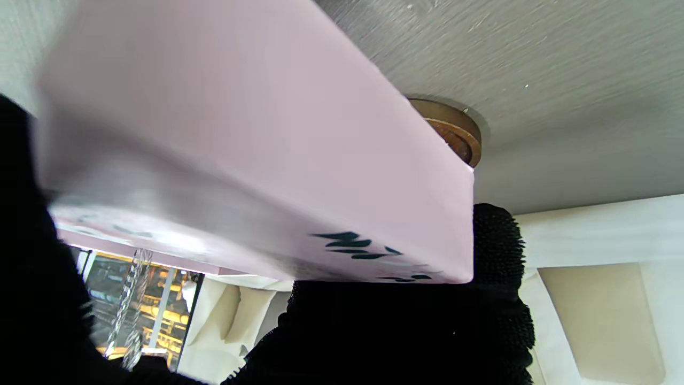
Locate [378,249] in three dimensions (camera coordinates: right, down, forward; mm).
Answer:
(10, 10, 67)

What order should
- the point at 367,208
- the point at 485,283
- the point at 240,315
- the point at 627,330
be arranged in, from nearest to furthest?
the point at 367,208 < the point at 485,283 < the point at 627,330 < the point at 240,315

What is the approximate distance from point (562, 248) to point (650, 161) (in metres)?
0.150

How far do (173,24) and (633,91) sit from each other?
0.760 feet

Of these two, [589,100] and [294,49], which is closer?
[294,49]

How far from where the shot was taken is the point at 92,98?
36 millimetres

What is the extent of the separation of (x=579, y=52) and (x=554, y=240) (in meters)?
0.285

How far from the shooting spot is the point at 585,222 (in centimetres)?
33.7

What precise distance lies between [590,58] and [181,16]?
19.1 centimetres

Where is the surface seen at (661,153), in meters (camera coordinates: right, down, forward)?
(0.248, -0.038, 0.217)

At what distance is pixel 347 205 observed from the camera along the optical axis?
0.186ft

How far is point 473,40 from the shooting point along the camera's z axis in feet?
0.482

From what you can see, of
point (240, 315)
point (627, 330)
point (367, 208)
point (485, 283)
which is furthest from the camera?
point (240, 315)

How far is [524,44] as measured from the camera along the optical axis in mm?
145

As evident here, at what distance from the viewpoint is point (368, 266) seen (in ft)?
0.270

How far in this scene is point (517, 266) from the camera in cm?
9.5

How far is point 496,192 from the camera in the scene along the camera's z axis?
336 mm

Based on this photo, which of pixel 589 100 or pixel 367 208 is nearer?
pixel 367 208

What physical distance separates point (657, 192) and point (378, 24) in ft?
1.096

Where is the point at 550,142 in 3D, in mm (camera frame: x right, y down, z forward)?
(166, -48, 224)

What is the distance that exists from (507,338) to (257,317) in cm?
67.7

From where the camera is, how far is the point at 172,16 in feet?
0.130
